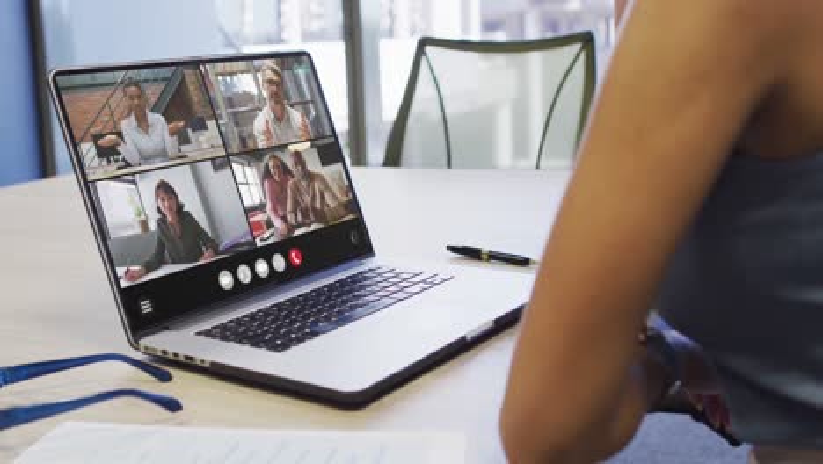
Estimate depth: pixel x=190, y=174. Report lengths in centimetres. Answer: 147.3 centimetres.
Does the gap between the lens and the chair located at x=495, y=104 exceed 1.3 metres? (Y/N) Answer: Y.
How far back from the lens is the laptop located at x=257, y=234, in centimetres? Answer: 152.2 centimetres.
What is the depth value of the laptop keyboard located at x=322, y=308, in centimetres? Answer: 146.1 centimetres.
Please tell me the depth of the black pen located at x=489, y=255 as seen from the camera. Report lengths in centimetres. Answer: 171.6 centimetres.
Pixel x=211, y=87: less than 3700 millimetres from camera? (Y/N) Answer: Y.
